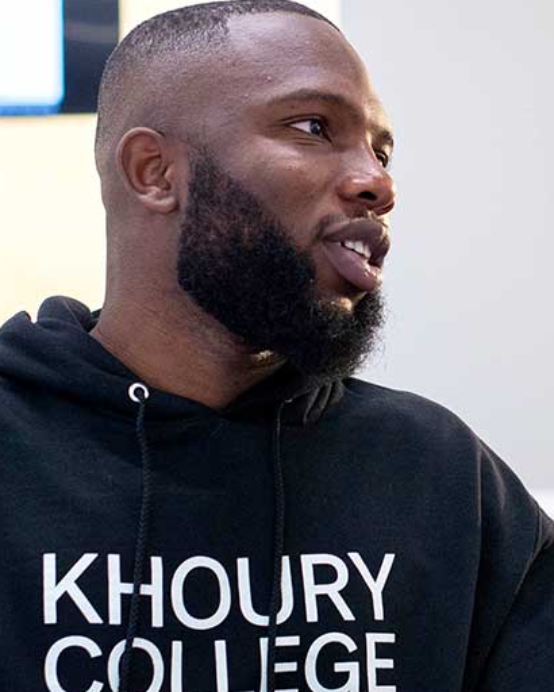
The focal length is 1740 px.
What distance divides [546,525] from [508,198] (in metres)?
3.28

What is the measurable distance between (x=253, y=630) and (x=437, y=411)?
0.92 ft

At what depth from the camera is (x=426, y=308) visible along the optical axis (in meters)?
4.67

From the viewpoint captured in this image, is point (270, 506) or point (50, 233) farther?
point (50, 233)

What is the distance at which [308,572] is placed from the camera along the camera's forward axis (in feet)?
4.38

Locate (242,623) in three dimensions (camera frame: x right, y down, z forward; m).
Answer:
(-0.03, 0.21, 1.31)

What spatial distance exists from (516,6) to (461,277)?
745 millimetres

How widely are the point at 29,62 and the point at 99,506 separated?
12.3 ft

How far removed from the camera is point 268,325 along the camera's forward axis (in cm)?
140

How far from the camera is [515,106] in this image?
4.66m

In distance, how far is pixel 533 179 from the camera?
466 cm

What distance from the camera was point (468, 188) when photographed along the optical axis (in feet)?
15.3

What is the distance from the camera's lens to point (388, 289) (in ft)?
15.3

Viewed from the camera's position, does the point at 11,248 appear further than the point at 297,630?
Yes

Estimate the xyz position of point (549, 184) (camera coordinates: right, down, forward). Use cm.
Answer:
(73, -43, 467)

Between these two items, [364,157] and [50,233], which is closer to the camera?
[364,157]

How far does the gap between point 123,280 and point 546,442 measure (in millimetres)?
3326

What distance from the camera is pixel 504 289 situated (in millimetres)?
4671

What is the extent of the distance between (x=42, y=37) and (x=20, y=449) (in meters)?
3.72

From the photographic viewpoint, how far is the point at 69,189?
5.23 m

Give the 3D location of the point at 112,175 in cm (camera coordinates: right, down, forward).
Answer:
(-14, -15, 149)
